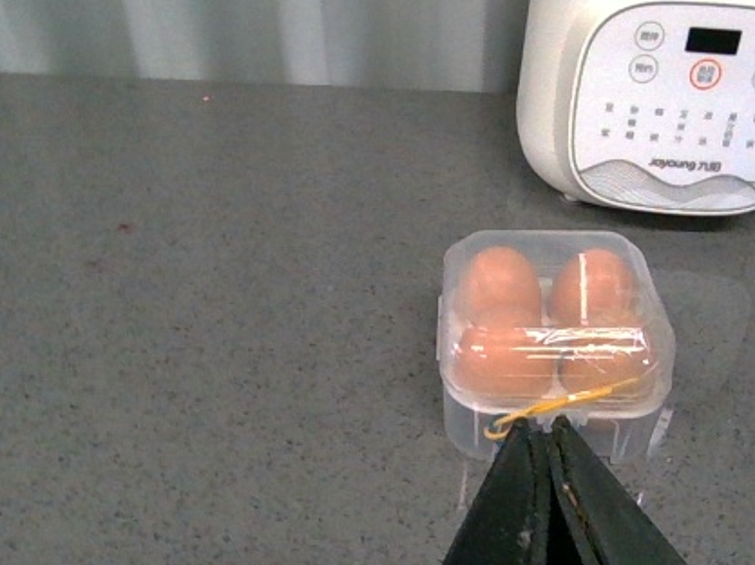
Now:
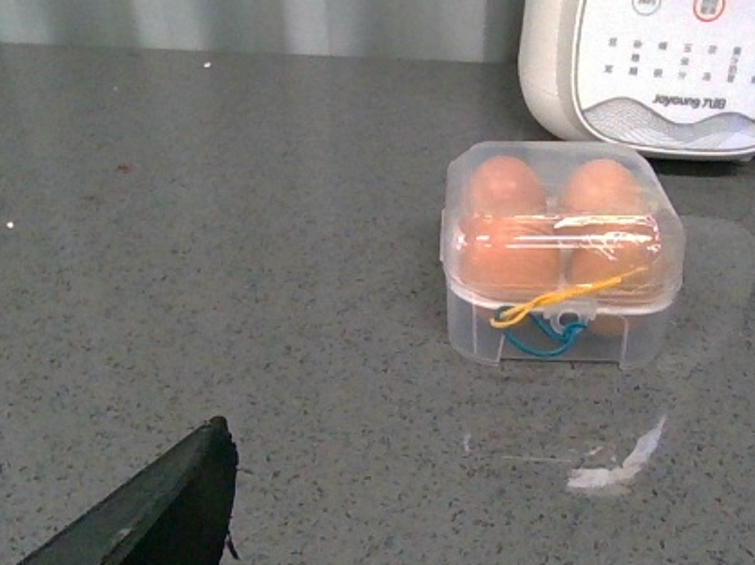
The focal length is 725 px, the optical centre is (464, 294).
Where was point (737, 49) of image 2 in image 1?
[733, 115]
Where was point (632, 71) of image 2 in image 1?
[629, 135]
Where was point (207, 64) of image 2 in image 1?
[206, 97]
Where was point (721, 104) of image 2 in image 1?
[716, 167]
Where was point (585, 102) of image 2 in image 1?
[582, 163]
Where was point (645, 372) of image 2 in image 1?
[635, 467]
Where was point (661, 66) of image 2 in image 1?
[658, 130]
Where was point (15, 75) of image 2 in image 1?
[15, 112]
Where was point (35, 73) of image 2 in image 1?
[35, 109]
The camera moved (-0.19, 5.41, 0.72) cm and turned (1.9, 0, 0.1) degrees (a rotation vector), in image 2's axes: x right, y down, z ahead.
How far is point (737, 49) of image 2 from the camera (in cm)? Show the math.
In image 1: (733, 115)
Lens distortion: small
With the camera's turn undone = (733, 115) rotated by (-1.9, 0, -0.1) degrees = (731, 140)
Disparity in y = 140 - 49 = 91 px
Pixels from centre = 140 - 294 = -154 px
Depth = (focal length * move down - pixels from centre * move ahead) / disparity = (725 * 5.41 - (-154) * 0.72) / 91 = (3922.25 - (-110.88)) / 91 = 4033.13 / 91 = 44.3 cm
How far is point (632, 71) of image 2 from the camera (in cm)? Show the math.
In image 1: (629, 135)
Lens distortion: small
With the camera's turn undone = (629, 135) rotated by (-1.9, 0, -0.1) degrees = (628, 160)
Disparity in y = 160 - 71 = 89 px
Pixels from centre = 160 - 294 = -134 px
Depth = (focal length * move down - pixels from centre * move ahead) / disparity = (725 * 5.41 - (-134) * 0.72) / 89 = (3922.25 - (-96.48)) / 89 = 4018.73 / 89 = 45.2 cm
